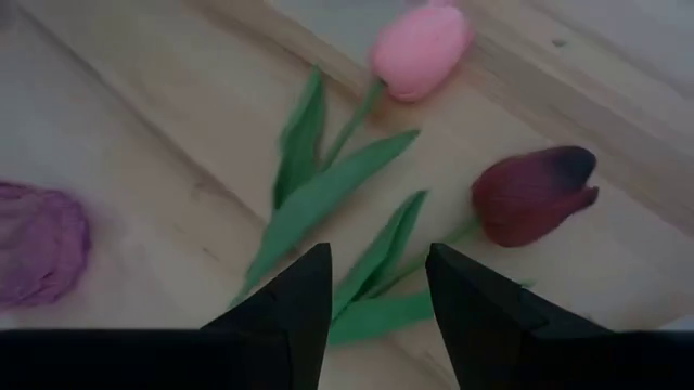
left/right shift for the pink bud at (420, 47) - right 20 mm
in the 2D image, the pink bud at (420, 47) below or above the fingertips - above
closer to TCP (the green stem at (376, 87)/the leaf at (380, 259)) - the leaf
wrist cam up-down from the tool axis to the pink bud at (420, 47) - up 63 mm
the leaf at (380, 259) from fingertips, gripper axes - right 3 mm, down 27 mm and forward 44 mm
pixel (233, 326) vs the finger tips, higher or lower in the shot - lower
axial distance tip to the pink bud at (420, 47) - 72 mm
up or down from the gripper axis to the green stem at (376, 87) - up
